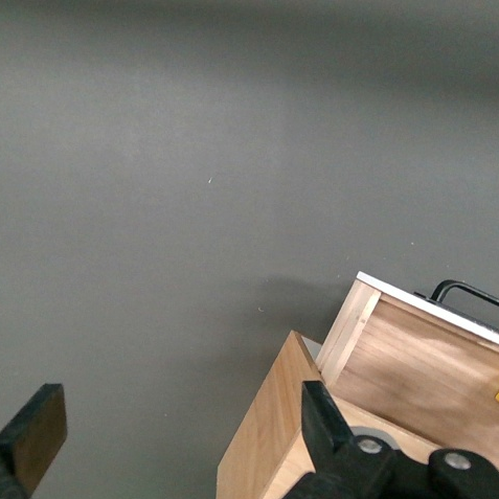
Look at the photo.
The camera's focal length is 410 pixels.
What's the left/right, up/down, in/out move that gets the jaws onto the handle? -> right: 26.7cm; up: 0.6cm; forward: 27.4cm
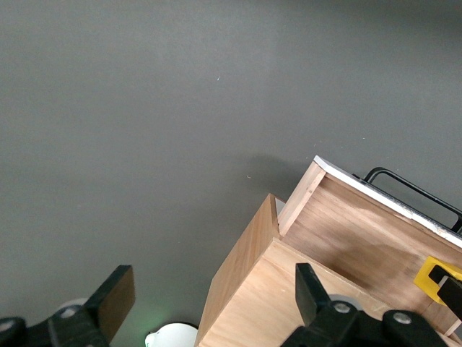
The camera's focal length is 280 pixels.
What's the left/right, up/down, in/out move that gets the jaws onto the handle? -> right: 21.8cm; up: 4.8cm; forward: 24.6cm
